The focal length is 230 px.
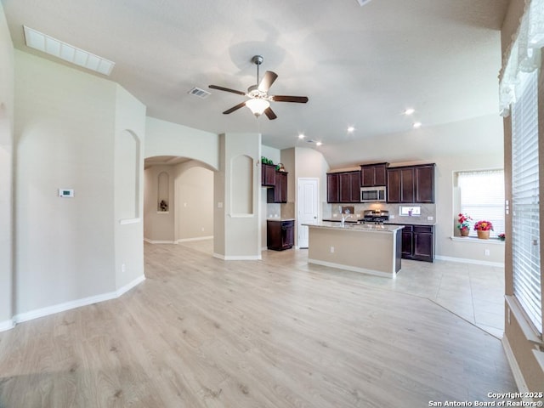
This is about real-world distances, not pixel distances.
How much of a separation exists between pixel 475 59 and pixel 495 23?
65 centimetres

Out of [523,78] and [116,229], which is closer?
[523,78]

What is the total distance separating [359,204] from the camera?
282 inches

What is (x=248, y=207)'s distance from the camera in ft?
19.3

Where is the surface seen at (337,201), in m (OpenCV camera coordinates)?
(2.10, -0.07, 7.38)

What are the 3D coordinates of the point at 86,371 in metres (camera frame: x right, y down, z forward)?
(-1.55, 1.40, 1.93)

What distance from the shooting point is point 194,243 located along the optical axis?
8086mm

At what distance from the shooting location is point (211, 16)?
2162 millimetres

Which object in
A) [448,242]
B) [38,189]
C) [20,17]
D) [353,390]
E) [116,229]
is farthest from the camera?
[448,242]

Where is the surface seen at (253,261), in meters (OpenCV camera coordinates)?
(-0.44, 1.38, 5.59)

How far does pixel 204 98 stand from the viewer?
12.4 feet

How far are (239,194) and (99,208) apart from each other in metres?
3.05

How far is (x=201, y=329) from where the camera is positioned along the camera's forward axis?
259 cm

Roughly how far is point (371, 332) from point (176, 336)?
6.82ft

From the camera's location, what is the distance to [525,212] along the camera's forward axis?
1756 millimetres

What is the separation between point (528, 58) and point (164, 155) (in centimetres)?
511

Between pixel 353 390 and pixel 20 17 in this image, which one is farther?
pixel 20 17

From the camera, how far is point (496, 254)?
5.22 meters

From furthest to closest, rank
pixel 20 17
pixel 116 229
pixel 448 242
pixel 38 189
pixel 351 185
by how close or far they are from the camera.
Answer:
pixel 351 185
pixel 448 242
pixel 116 229
pixel 38 189
pixel 20 17

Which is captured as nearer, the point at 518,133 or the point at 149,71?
the point at 518,133

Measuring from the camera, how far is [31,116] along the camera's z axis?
2801 millimetres

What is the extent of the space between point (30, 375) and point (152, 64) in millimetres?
3335

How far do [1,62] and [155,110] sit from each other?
2158 millimetres
